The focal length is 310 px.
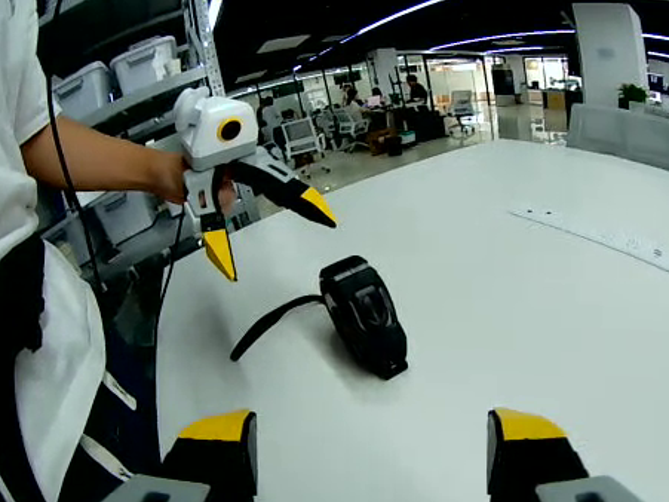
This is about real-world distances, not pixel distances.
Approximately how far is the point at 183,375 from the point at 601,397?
0.415 metres

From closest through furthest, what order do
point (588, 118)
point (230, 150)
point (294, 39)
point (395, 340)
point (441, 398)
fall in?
point (441, 398) < point (395, 340) < point (230, 150) < point (588, 118) < point (294, 39)

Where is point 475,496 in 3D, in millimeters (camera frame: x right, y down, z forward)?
(83, 154, 136)

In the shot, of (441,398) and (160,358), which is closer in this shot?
(441,398)

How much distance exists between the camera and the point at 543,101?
4.235 metres

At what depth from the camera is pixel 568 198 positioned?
0.454m

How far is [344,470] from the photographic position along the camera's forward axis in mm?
183

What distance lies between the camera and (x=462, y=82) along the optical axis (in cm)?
508.6

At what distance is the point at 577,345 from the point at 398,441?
0.588 feet

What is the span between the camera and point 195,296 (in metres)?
0.482

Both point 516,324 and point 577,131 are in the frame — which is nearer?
point 516,324

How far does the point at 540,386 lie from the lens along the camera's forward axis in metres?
0.189

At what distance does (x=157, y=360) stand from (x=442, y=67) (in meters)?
6.441

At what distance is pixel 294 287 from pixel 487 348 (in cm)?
26.3

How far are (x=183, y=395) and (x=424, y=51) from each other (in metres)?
6.598

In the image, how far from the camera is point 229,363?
31.8 centimetres

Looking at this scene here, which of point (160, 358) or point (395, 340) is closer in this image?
point (395, 340)

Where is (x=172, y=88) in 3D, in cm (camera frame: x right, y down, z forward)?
(-59.6, -57.9, 90.8)

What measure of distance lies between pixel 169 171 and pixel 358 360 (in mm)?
287

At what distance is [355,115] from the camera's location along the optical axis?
5303 mm

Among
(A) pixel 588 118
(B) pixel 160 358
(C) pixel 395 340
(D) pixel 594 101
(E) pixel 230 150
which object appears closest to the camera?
(C) pixel 395 340

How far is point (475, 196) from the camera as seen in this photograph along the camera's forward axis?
0.548 m

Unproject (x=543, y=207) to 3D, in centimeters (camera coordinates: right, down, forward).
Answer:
(35.4, -8.0, 44.7)
